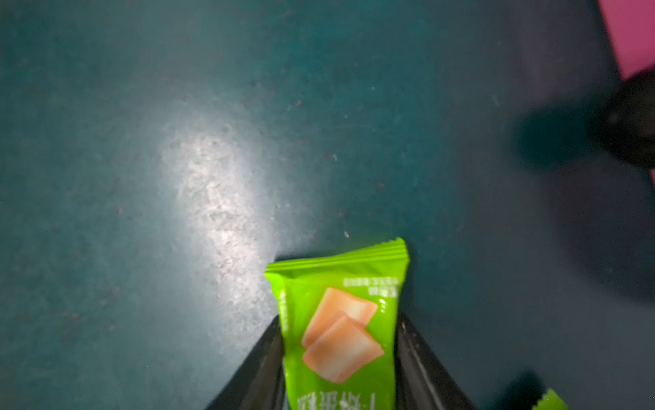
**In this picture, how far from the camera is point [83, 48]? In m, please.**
approximately 0.093 m

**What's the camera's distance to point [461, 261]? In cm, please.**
approximately 10.2 cm

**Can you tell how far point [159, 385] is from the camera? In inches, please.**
approximately 4.3 in

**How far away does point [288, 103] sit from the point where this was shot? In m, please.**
approximately 0.095 m

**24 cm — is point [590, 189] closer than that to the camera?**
yes

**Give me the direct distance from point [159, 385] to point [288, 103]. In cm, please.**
approximately 13.5 cm

